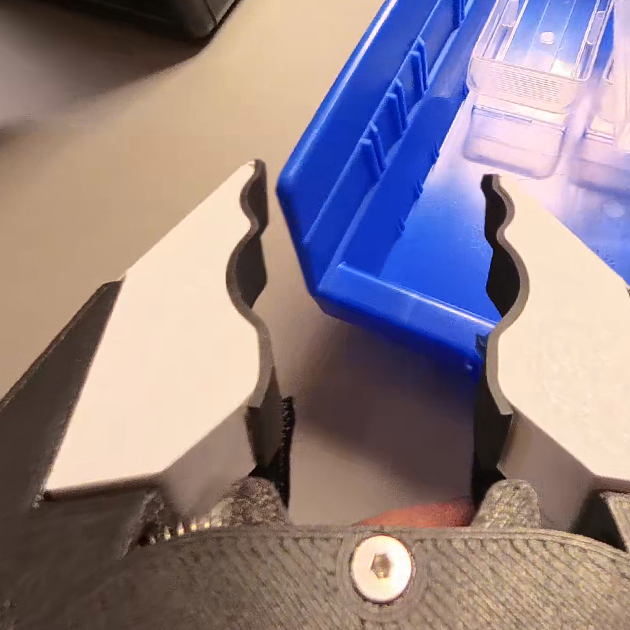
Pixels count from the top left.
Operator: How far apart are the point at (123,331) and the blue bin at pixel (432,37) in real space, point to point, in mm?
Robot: 180mm
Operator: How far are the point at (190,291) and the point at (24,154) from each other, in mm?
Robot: 282mm
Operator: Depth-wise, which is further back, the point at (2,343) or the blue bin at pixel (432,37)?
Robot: The point at (2,343)
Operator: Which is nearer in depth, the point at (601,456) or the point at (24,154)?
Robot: The point at (601,456)
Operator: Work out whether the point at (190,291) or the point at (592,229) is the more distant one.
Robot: The point at (592,229)
